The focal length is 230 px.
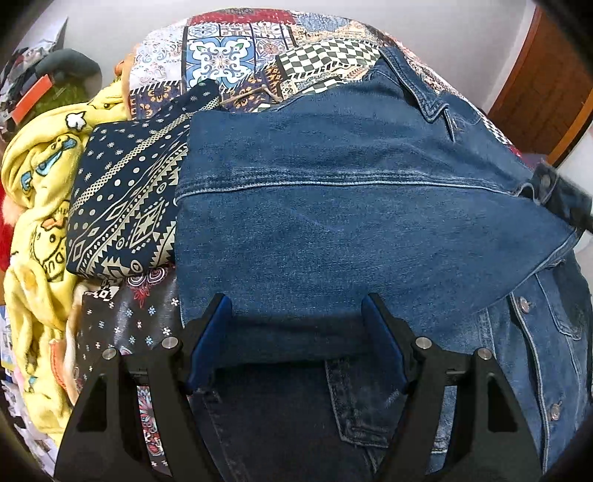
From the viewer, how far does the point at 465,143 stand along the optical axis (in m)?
0.18

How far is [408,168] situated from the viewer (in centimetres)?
15.1

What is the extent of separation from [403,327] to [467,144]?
0.22 m

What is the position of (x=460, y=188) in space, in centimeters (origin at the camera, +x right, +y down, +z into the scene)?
(13.6, -4.2, 15.1)

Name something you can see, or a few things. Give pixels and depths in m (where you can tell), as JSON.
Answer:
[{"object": "folded navy patterned cloth", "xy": [125, 208], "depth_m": 0.162}, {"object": "blue denim jacket", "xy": [333, 208], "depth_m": 0.133}, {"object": "yellow cartoon garment", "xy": [40, 208]}, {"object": "patchwork bedspread", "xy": [237, 56], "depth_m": 0.307}]

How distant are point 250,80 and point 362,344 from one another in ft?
1.23

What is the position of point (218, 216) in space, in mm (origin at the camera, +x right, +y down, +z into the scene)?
(-46, -13, 126)

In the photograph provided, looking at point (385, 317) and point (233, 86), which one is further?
point (233, 86)

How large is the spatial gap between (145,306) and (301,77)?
0.33 m

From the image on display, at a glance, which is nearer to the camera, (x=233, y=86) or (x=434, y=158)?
(x=434, y=158)

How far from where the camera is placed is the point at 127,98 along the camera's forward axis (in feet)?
0.81

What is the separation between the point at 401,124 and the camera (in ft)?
0.56

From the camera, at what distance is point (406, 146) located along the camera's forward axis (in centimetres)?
16.0

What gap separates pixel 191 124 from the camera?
0.528ft

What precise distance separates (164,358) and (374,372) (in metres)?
0.10

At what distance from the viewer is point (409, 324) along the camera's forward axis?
105 millimetres

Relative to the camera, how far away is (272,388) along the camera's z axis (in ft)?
0.31

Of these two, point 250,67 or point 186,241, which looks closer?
point 186,241
